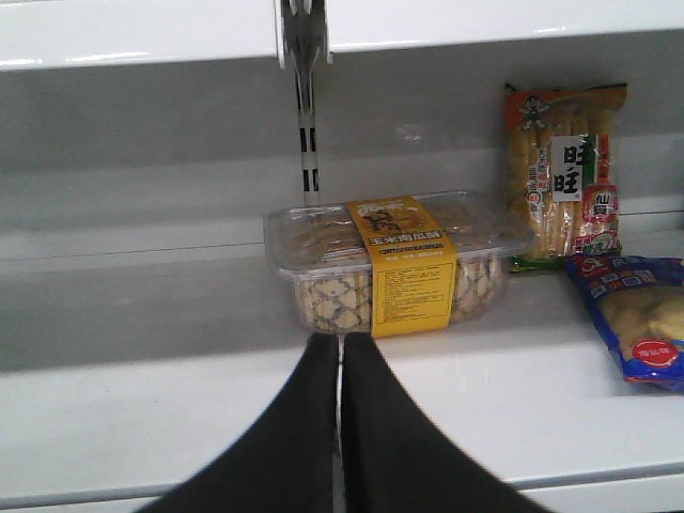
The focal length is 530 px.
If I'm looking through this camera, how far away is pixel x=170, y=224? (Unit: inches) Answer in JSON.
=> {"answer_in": 25.6}
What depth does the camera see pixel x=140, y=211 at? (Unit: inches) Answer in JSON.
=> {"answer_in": 25.3}
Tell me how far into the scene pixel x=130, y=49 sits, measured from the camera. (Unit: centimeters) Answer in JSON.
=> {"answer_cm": 23.3}
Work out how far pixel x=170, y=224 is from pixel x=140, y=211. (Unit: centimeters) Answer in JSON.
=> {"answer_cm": 3.8}
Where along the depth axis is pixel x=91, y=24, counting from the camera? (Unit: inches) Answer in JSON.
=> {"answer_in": 9.1}
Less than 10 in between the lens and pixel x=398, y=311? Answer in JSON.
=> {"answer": false}
